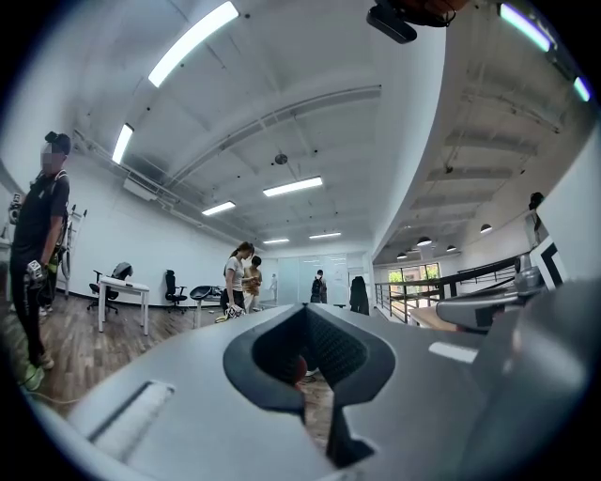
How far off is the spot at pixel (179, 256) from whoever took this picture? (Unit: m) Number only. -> 6.83
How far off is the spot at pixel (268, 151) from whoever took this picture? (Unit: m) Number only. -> 5.01
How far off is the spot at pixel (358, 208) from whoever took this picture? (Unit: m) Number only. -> 8.42
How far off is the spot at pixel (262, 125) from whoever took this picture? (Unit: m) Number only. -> 3.69
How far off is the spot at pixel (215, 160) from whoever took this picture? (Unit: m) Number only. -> 5.09
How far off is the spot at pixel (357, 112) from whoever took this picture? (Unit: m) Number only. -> 3.42
